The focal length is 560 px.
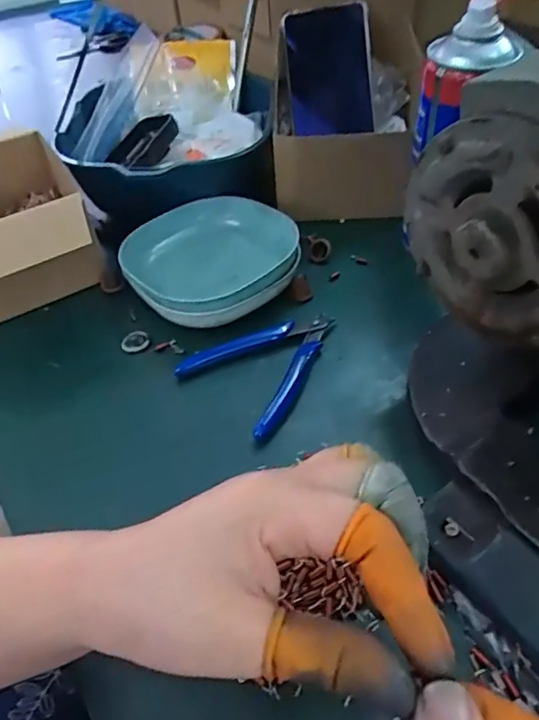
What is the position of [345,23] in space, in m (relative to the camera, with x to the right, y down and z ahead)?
(0.063, -0.280, 0.469)

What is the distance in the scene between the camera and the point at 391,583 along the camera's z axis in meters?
0.18

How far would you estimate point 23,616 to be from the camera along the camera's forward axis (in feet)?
0.69

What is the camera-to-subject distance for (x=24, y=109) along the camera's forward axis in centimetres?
88.9

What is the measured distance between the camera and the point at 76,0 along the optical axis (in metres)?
0.99

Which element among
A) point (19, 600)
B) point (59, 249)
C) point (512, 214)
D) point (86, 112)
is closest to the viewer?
point (19, 600)

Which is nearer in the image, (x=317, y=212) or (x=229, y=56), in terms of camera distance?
(x=317, y=212)

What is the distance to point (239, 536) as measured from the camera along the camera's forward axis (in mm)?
191

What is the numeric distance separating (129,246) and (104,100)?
0.625ft

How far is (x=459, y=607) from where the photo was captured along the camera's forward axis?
0.28 m

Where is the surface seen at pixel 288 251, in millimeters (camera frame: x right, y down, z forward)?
(14, -81, 423)

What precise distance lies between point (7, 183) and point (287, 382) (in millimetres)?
328

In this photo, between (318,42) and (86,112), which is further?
(86,112)

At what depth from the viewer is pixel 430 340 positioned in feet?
1.32

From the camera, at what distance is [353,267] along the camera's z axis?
0.47 m

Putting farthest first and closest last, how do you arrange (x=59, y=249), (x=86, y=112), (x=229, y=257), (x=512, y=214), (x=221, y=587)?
(x=86, y=112)
(x=229, y=257)
(x=59, y=249)
(x=512, y=214)
(x=221, y=587)

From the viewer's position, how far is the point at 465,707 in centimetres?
16.3

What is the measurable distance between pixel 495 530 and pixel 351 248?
0.27 meters

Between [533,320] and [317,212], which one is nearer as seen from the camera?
[533,320]

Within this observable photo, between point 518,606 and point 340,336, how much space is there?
8.42 inches

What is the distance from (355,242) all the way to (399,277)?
0.06 m

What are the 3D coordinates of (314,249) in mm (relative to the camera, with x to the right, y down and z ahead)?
(39, -93, 478)

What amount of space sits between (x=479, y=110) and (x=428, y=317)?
176 mm
